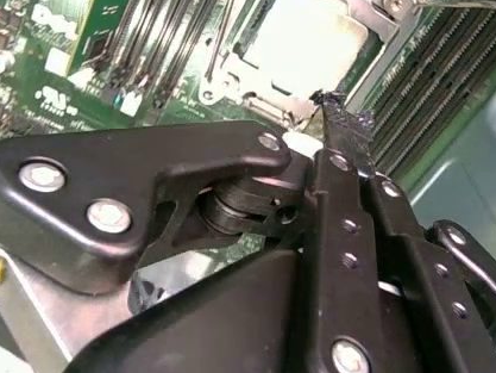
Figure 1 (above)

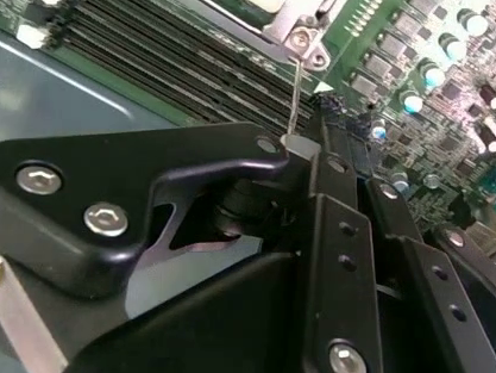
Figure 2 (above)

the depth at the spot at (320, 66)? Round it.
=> Approximately 0.20m.
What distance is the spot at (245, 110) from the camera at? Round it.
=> Around 0.22m.
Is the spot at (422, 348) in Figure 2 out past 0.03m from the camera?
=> Yes
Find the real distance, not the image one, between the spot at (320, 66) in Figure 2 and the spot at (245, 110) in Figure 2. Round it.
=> I get 0.04m.
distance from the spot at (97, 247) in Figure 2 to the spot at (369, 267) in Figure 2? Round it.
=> About 0.05m.
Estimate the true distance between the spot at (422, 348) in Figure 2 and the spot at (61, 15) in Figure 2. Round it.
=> Estimated: 0.18m.
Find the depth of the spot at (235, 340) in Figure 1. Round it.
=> That's 0.07m.
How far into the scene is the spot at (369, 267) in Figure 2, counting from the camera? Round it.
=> Close to 0.08m.
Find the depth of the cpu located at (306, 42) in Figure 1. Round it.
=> It's roughly 0.20m from the lens.
